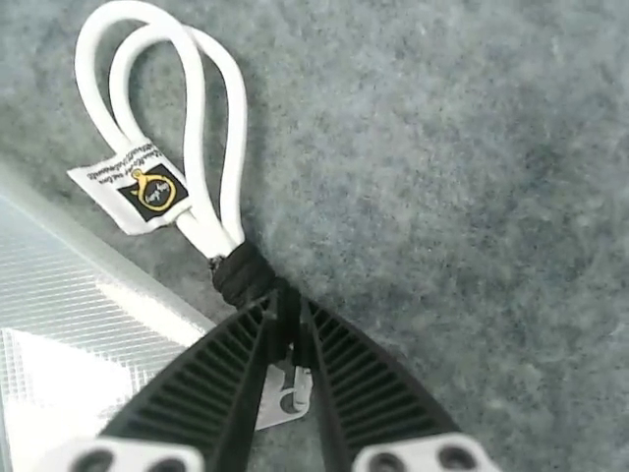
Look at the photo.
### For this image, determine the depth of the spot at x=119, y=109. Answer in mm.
141 millimeters

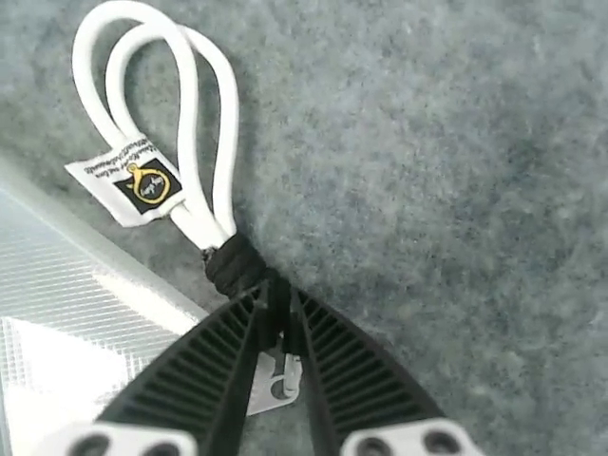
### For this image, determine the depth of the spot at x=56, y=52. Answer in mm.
148 millimeters

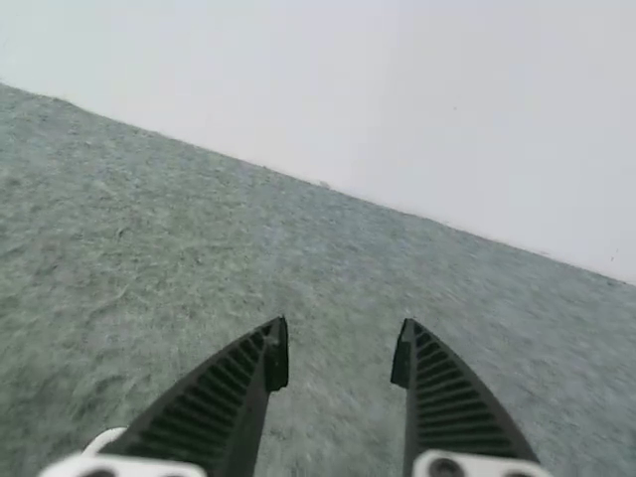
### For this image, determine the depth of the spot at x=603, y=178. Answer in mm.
414 millimeters

